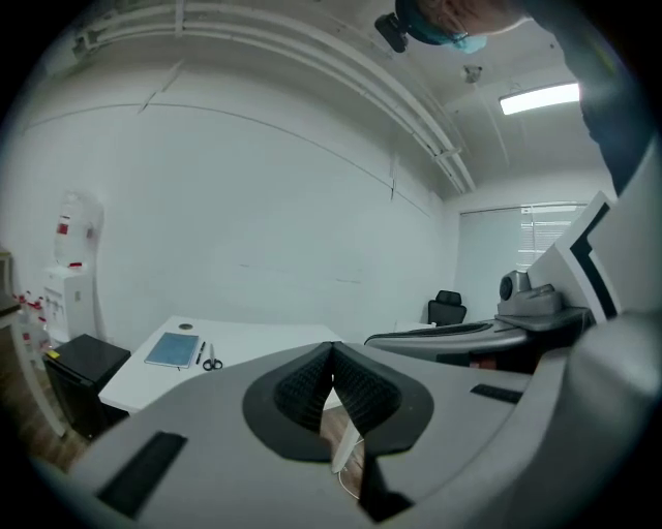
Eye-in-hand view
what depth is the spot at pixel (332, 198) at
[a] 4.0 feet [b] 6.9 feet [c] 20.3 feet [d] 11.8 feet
[a] 4.0 feet
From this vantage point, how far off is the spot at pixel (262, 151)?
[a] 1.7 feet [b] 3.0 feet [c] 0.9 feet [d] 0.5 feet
[b] 3.0 feet
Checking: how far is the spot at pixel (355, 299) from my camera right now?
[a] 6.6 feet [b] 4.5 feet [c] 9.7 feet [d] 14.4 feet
[b] 4.5 feet
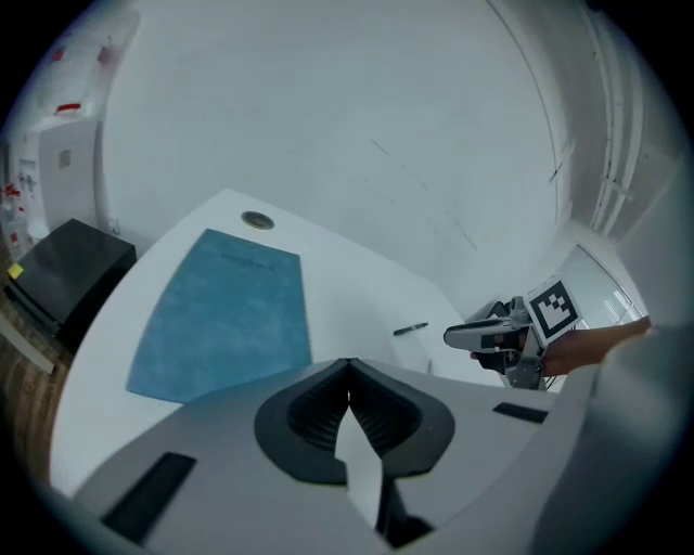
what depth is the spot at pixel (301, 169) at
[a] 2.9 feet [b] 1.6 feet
[b] 1.6 feet
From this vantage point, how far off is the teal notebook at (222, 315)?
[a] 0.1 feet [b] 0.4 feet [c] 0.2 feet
[b] 0.4 feet
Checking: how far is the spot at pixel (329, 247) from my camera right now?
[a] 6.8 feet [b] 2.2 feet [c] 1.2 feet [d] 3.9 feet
[c] 1.2 feet
